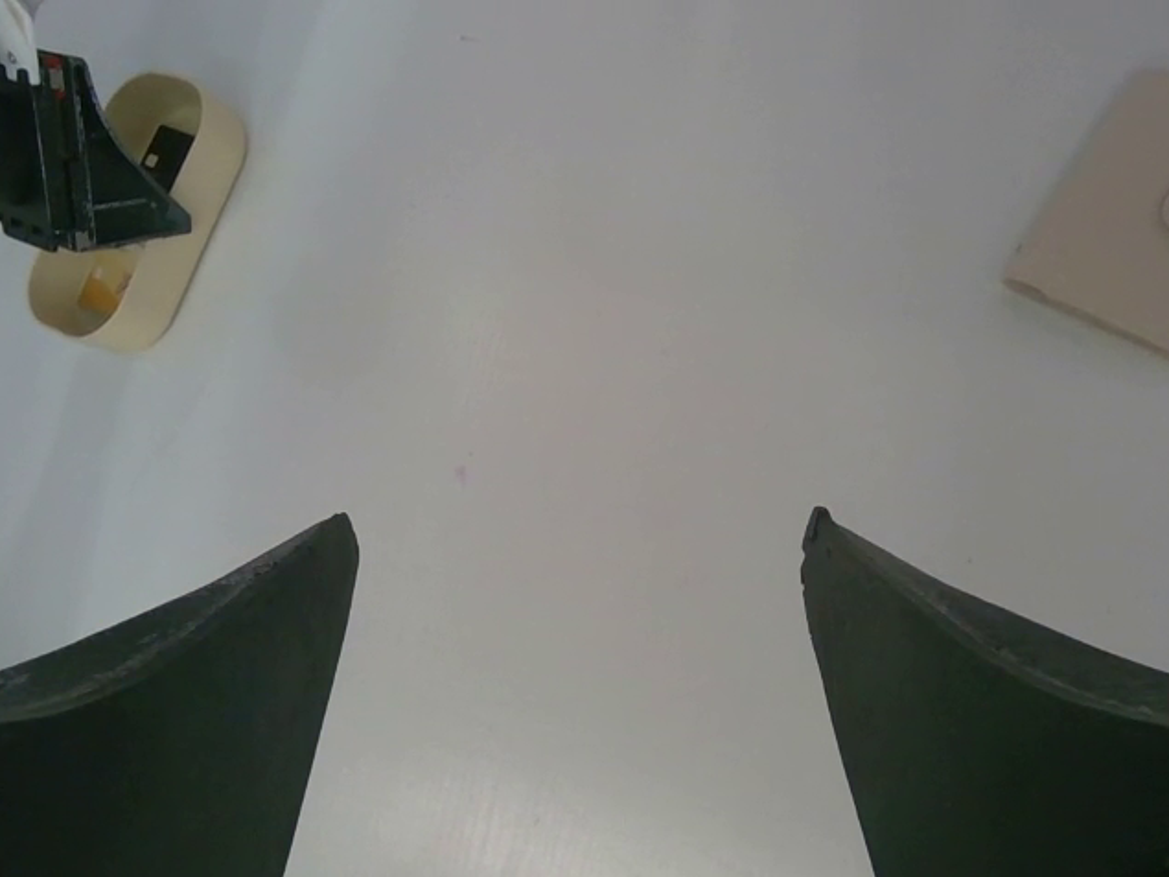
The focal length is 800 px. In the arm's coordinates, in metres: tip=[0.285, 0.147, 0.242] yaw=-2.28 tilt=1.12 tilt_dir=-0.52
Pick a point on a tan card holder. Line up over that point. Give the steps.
Tan card holder: pixel (1160, 229)
Going straight down, the gripper lands at: (768, 571)
Gap right in the image ≈ 0.170 m
Gap up in the image ≈ 0.138 m
Image right, in the arm's axes = (cos(yaw), sin(yaw)) = (cos(-2.28), sin(-2.28)) = (-0.651, -0.759)
Image up, in the arm's axes = (-sin(yaw), cos(yaw)) = (0.759, -0.651)
Move = gap right * image right + gap up * image up = 0.170 * (-0.651, -0.759) + 0.138 * (0.759, -0.651) = (-0.006, -0.219) m
Target = tip + move = (0.285, 0.147) + (-0.006, -0.219) = (0.279, -0.072) m
Length of the move = sqrt((-0.006)^2 + (-0.219)^2) = 0.219 m
Lined up before the move (within 0.02 m)? 0.219 >= 0.02, so no
